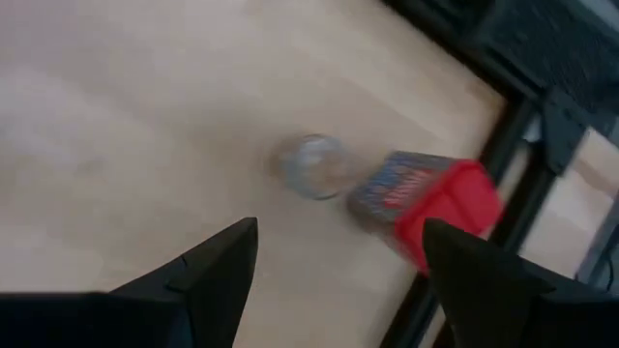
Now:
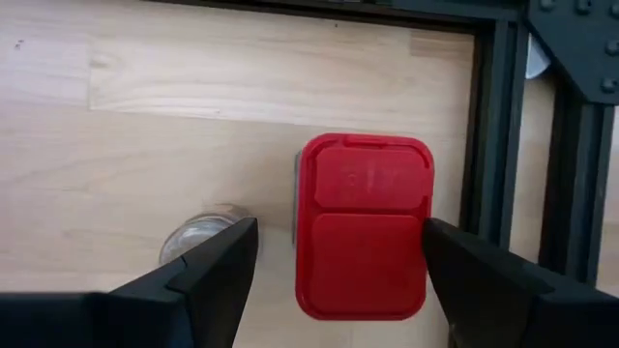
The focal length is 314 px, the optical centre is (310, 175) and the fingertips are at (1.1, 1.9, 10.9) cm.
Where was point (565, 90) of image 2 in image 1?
[538, 157]
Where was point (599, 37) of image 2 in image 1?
[569, 134]
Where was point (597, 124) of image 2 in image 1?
[545, 184]
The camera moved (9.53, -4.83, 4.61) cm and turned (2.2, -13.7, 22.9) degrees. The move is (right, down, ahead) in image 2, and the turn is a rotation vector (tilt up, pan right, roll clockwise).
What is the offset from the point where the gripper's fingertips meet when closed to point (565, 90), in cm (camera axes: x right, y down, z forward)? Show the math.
Match in image 1: (538, 157)
Lens distortion: small
Without the rotation = (538, 157) rotated by (-2.2, 13.7, -22.9) degrees = (644, 42)
Parallax in x = 644 - 565 = 79 px
Pixels from centre = 644 - 310 = 334 px
Depth = (focal length * move right - pixels from centre * move ahead) / parallax = (314 * 9.53 - 334 * 4.61) / 79 = (2992.42 - 1539.74) / 79 = 1452.68 / 79 = 18.4 cm
Right of the camera ≈ 15.1 cm
Down from the camera ≈ -5.1 cm
Offset = (right, down, depth) - fingertips = (15.1, -5.1, 18.4) - (1.1, 1.9, 10.9) = (14.0, -7.0, 7.5) cm
Between the fingers? no
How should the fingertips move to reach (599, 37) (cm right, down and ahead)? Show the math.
Match in image 1: (569, 134)
Lens distortion: small
Without the rotation = (569, 134) rotated by (-2.2, 13.7, -22.9) degrees = (674, -3)
Parallax in x = 674 - 599 = 75 px
Pixels from centre = 674 - 310 = 364 px
Depth = (focal length * move right - pixels from centre * move ahead) / parallax = (314 * 9.53 - 364 * 4.61) / 75 = (2992.42 - 1678.04) / 75 = 1314.38 / 75 = 17.5 cm
Right of the camera ≈ 16.3 cm
Down from the camera ≈ -7.8 cm
Offset = (right, down, depth) - fingertips = (16.3, -7.8, 17.5) - (1.1, 1.9, 10.9) = (15.2, -9.7, 6.6) cm
Between the fingers? no
